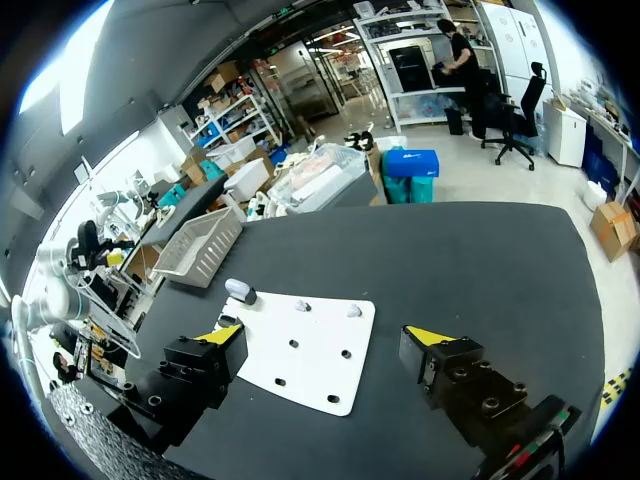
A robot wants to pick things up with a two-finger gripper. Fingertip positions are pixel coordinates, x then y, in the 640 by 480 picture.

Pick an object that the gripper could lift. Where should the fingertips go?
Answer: [[299, 317], [308, 297]]

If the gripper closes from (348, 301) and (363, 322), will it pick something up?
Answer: Yes

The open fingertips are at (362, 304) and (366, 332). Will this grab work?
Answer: No

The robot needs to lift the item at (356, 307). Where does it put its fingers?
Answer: [[351, 322], [358, 300]]

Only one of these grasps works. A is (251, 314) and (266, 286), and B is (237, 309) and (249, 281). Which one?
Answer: B

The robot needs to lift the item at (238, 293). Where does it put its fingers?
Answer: [[235, 309], [250, 280]]

